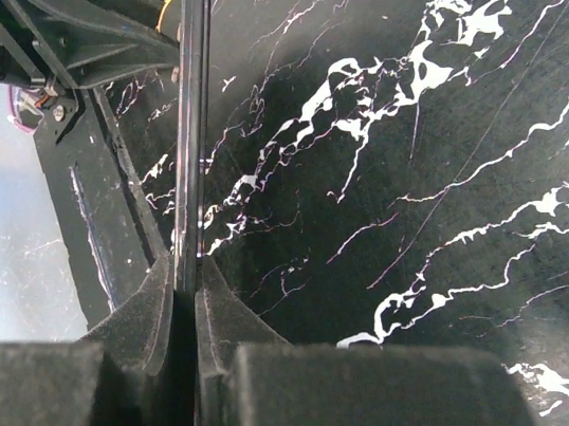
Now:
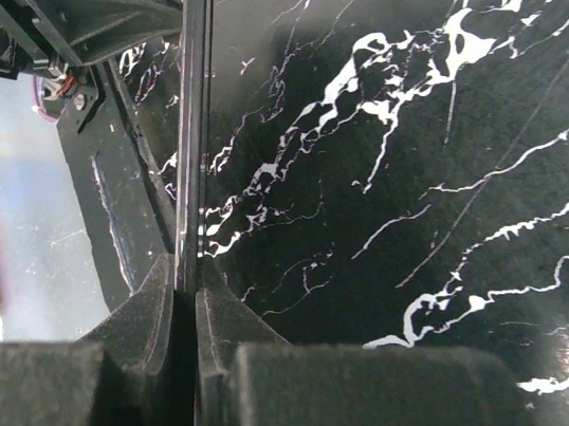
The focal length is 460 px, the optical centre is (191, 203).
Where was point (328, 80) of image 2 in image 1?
[305, 100]
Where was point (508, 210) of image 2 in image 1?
[464, 218]
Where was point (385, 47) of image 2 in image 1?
[357, 71]
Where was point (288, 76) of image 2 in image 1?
[267, 95]
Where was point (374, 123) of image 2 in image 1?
[347, 139]
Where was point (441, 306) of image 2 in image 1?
[407, 304]
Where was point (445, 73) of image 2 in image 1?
[410, 96]
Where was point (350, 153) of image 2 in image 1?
[325, 166]
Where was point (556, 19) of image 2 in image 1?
[503, 54]
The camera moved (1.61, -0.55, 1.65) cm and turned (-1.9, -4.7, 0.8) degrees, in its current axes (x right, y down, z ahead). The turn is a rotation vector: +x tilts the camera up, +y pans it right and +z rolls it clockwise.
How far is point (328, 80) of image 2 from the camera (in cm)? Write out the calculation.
In image 1: (305, 100)
Lens distortion: small
With the camera's turn undone = (305, 100) rotated by (1.9, 4.7, -0.8) degrees = (345, 79)
Parallax in x = 345 - 328 = 17 px
Pixels from centre = 345 - 191 = 154 px
Depth = (focal length * move right - pixels from centre * move ahead) / parallax = (460 * 1.61 - 154 * 1.65) / 17 = (740.6 - 254.1) / 17 = 486.5 / 17 = 28.6 cm
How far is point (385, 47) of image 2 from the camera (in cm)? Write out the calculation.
In image 1: (357, 71)
Lens distortion: small
With the camera's turn undone = (357, 71) rotated by (1.9, 4.7, -0.8) degrees = (401, 47)
Parallax in x = 401 - 385 = 16 px
Pixels from centre = 401 - 191 = 210 px
Depth = (focal length * move right - pixels from centre * move ahead) / parallax = (460 * 1.61 - 210 * 1.65) / 16 = (740.6 - 346.5) / 16 = 394.1 / 16 = 24.6 cm
